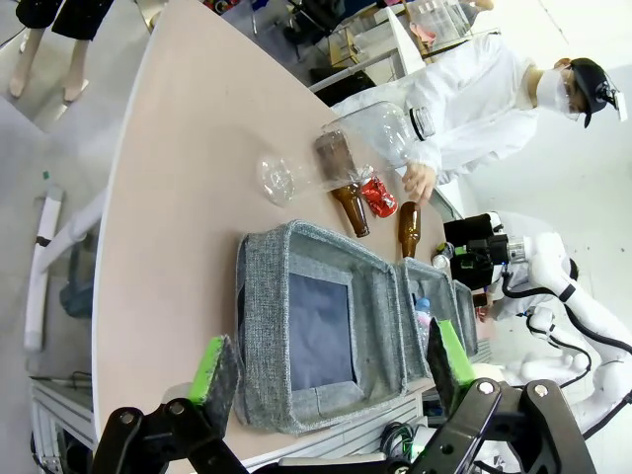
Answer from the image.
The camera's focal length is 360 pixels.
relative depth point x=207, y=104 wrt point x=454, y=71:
-0.482 metres
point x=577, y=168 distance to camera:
3.011 metres
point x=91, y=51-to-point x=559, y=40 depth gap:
1.355 metres
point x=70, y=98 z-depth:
1.034 metres
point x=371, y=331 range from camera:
0.573 metres
